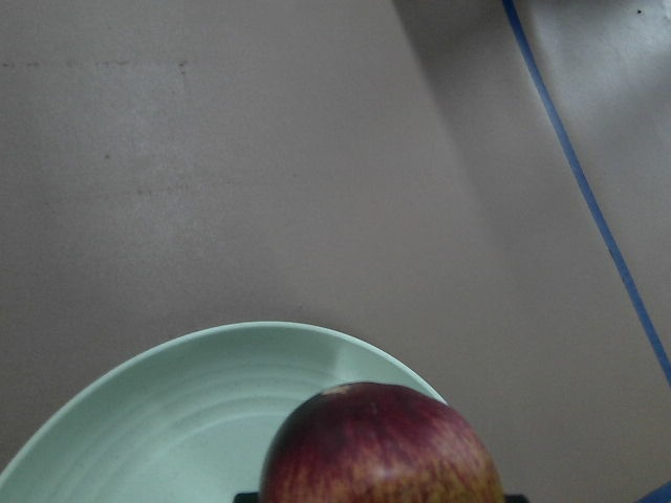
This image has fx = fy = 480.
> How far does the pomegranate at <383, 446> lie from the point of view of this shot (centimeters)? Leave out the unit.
13.6
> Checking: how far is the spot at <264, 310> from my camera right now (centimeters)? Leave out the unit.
24.9
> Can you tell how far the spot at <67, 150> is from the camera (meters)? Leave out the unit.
0.242
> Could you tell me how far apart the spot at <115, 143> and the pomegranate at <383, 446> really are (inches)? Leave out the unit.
8.1
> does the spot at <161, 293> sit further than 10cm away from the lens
Yep.
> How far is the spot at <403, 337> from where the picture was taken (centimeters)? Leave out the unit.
27.0
